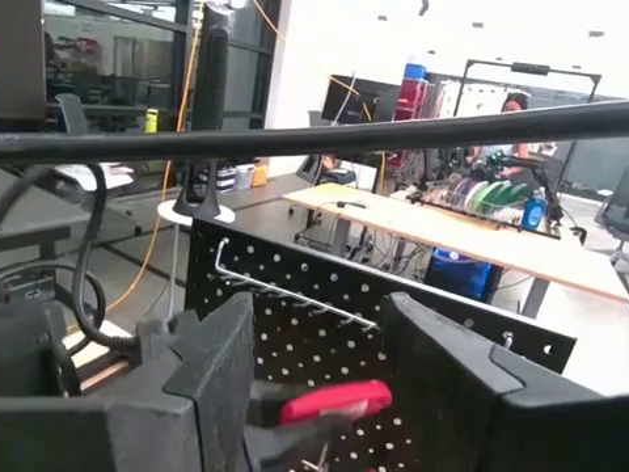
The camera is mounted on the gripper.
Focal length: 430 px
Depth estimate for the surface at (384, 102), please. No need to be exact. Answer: Somewhere near 126 inches.
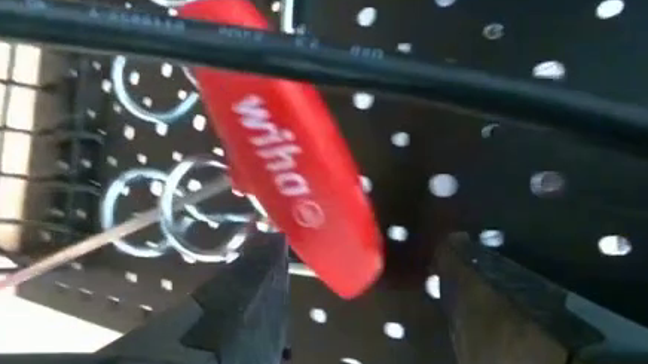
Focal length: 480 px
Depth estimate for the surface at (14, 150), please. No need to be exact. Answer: Somewhere near 11 inches.
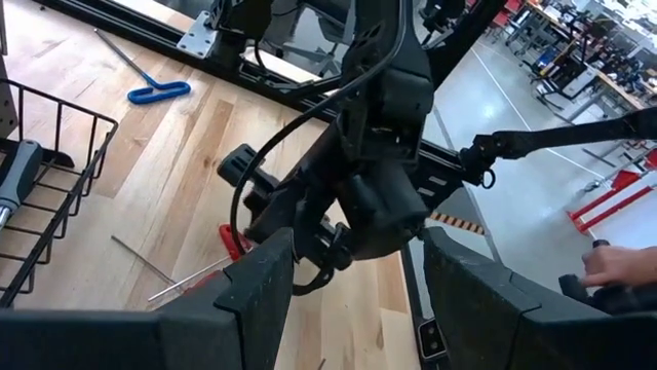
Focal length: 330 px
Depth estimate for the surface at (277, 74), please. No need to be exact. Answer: Somewhere near 27 inches.
